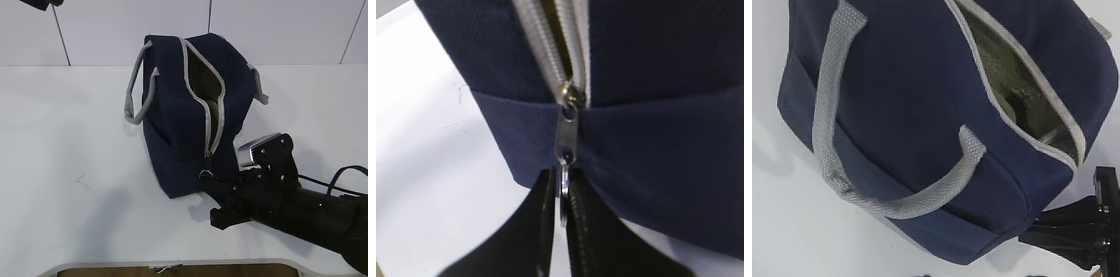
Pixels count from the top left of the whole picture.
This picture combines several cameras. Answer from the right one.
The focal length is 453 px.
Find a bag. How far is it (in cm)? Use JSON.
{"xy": [933, 103], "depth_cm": 27.9}
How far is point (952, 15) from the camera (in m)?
0.30
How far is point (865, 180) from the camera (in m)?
0.35
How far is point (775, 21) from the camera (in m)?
0.47
